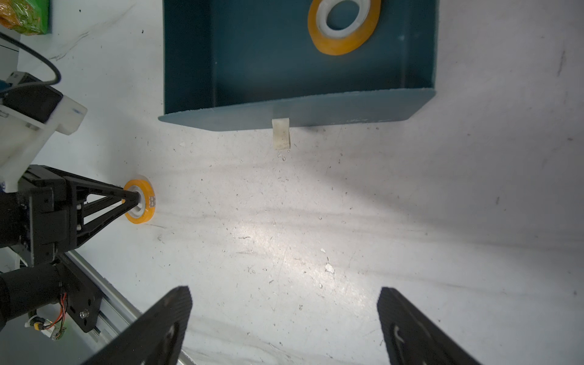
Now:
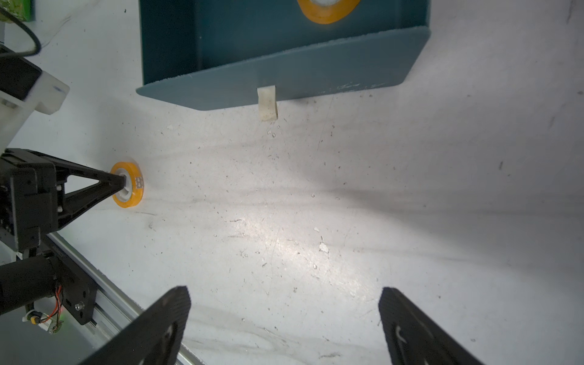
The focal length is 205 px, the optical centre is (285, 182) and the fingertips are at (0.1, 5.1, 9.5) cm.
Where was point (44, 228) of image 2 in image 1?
[62, 245]
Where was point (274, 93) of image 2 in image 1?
[288, 124]
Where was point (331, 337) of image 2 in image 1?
[334, 354]
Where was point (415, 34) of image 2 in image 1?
[422, 92]
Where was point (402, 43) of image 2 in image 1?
[410, 97]
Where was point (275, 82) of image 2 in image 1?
[290, 116]
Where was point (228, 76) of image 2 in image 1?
[247, 111]
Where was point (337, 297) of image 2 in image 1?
[341, 316]
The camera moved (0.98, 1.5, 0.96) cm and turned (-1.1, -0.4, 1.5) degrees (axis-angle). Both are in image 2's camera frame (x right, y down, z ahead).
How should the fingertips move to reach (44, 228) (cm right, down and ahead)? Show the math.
Same point in image 1: (62, 245)
Lens distortion: small
Without the rotation = (62, 245) rotated by (1.1, 0.4, -1.5) degrees = (68, 246)
Shift in x = 68 - 44 = 24 px
Pixels from centre = 68 - 285 = -217 px
Depth = (focal length * move right - pixels from centre * move ahead) / shift = (205 * 0.98 - (-217) * 0.96) / 24 = (200.9 - (-208.32)) / 24 = 409.22 / 24 = 17.1 cm
Right of the camera ≈ -20.2 cm
Down from the camera ≈ 3.6 cm
From the fingertips = (right, down, depth) - fingertips = (-20.2, 3.6, 17.1) - (0.1, 5.1, 9.5) = (-20.3, -1.5, 7.6) cm
Is that point where the fingertips would close? no
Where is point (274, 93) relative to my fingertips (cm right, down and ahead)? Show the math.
Same point in image 1: (288, 124)
Lens distortion: small
Without the rotation = (288, 124) rotated by (1.1, 0.4, -1.5) degrees = (288, 120)
Shift in y = 120 - 93 = 27 px
Pixels from centre = 120 - 182 = -62 px
Depth = (focal length * move down - pixels from centre * move ahead) / shift = (205 * 1.5 - (-62) * 0.96) / 27 = (307.5 - (-59.52)) / 27 = 367.02 / 27 = 13.6 cm
Right of the camera ≈ -0.7 cm
Down from the camera ≈ -5.6 cm
From the fingertips = (right, down, depth) - fingertips = (-0.7, -5.6, 13.6) - (0.1, 5.1, 9.5) = (-0.8, -10.7, 4.1) cm
Is that point where the fingertips would close? no
